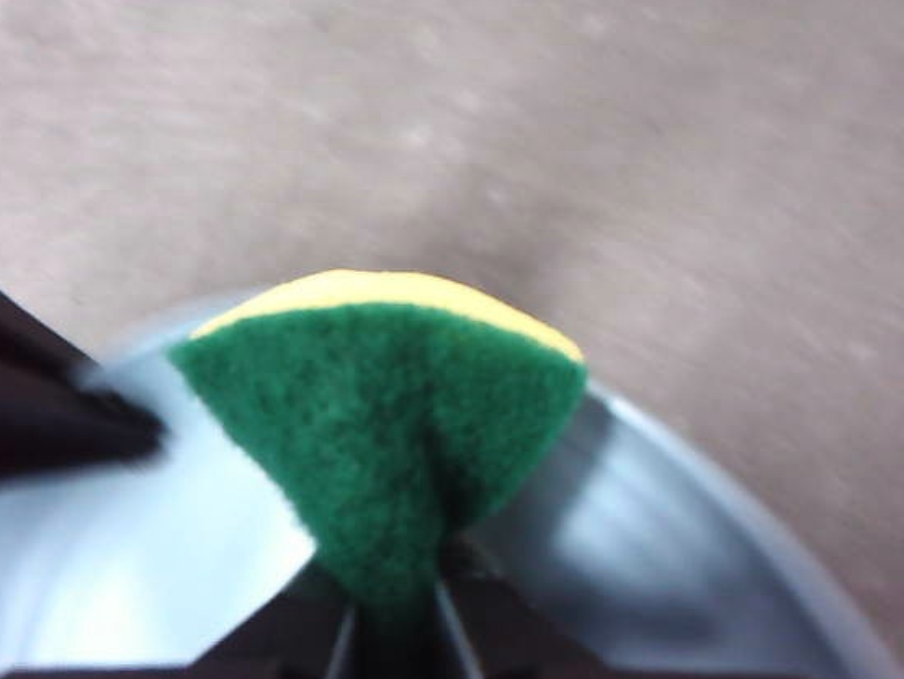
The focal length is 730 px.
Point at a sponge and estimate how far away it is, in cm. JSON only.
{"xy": [398, 398], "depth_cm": 9.5}
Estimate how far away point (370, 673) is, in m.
0.104
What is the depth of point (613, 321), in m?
0.342
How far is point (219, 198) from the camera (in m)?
0.432
